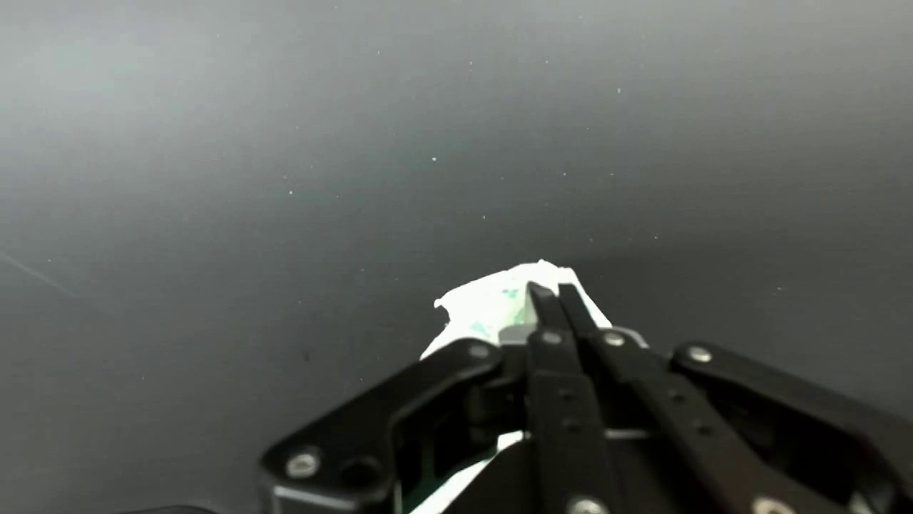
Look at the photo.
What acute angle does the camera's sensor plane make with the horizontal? 18°
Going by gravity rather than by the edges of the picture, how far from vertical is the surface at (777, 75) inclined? 90°
